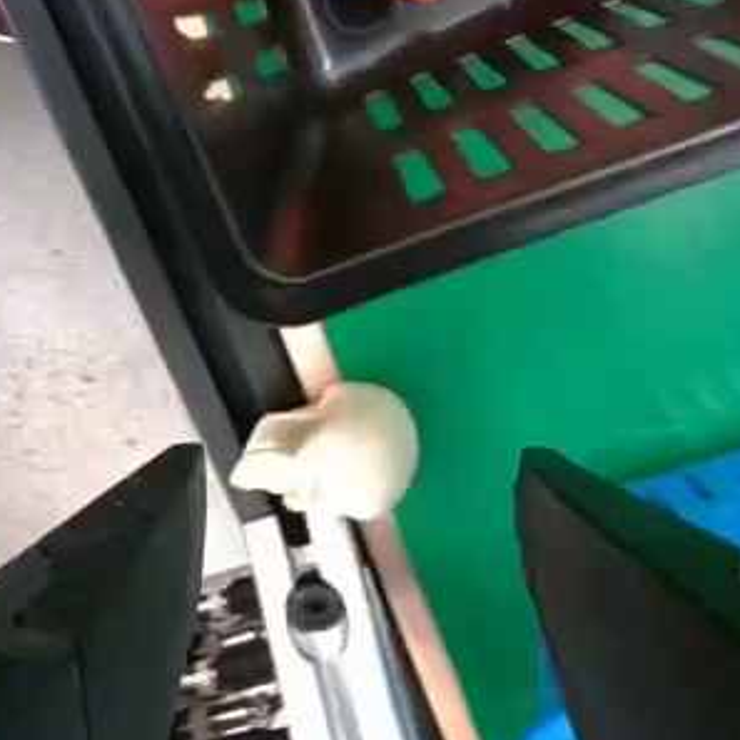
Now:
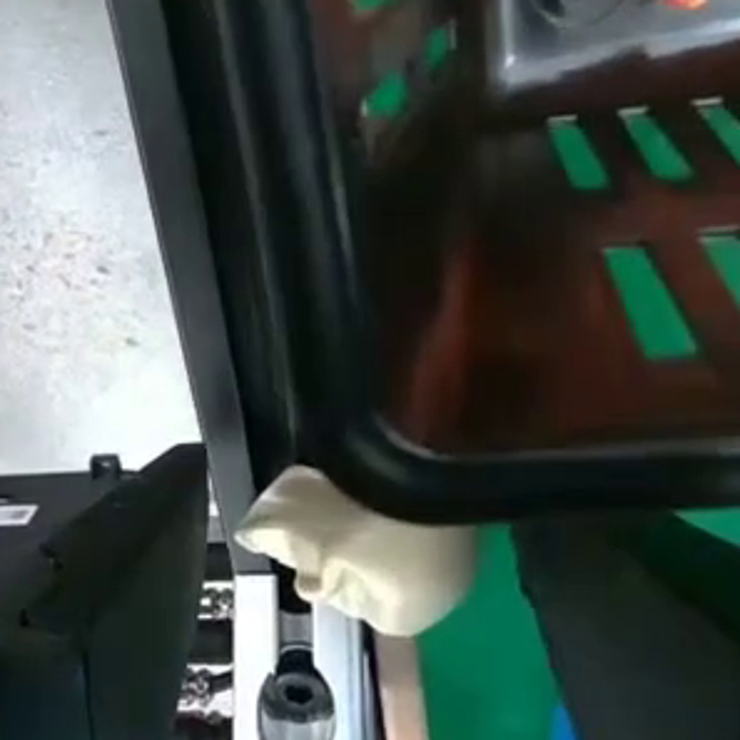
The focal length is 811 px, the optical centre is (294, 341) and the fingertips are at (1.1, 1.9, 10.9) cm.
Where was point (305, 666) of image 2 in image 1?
[314, 580]
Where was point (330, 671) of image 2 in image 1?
[336, 580]
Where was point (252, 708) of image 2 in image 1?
[283, 625]
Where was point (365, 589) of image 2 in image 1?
[337, 495]
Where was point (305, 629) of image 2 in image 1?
[310, 556]
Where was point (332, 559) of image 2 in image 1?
[301, 464]
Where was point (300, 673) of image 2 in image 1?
[312, 587]
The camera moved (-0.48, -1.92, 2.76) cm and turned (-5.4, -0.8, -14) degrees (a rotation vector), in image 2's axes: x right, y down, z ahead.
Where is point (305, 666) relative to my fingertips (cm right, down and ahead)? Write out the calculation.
Same point in image 1: (314, 580)
Lens distortion: small
Without the rotation = (314, 580) rotated by (5.4, 0.8, 14) degrees = (277, 499)
Disparity in y = 499 - 666 = -167 px
Pixels from centre = 499 - 341 = 158 px
Depth = (focal length * move down - pixels from centre * move ahead) / disparity = (811 * (-1.92) - 158 * 2.76) / (-167) = (-1557.12 - 436.08) / (-167) = -1993.2 / (-167) = 11.9 cm
Right of the camera = (x - centre x) * depth / focal length = (305 - 294) * 11.9 / 811 = 0.2 cm
Down from the camera = (y - centre y) * depth / focal length = (666 - 341) * 11.9 / 811 = 4.8 cm
Offset = (right, down, depth) - fingertips = (0.2, 4.8, 11.9) - (1.1, 1.9, 10.9) = (-0.9, 2.9, 1.0) cm
Would closing now pinch that exact spot? no
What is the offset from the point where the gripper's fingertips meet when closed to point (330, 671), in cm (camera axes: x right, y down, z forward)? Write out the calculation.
Same point in image 1: (336, 580)
Lens distortion: small
Without the rotation = (336, 580) rotated by (5.4, 0.8, 14) degrees = (298, 504)
Disparity in y = 504 - 671 = -167 px
Pixels from centre = 504 - 341 = 163 px
Depth = (focal length * move down - pixels from centre * move ahead) / disparity = (811 * (-1.92) - 163 * 2.76) / (-167) = (-1557.12 - 449.88) / (-167) = -2007 / (-167) = 12.0 cm
Right of the camera = (x - centre x) * depth / focal length = (330 - 294) * 12.0 / 811 = 0.5 cm
Down from the camera = (y - centre y) * depth / focal length = (671 - 341) * 12.0 / 811 = 4.9 cm
Offset = (right, down, depth) - fingertips = (0.5, 4.9, 12.0) - (1.1, 1.9, 10.9) = (-0.6, 3.0, 1.1) cm
Would closing now pinch that exact spot? no
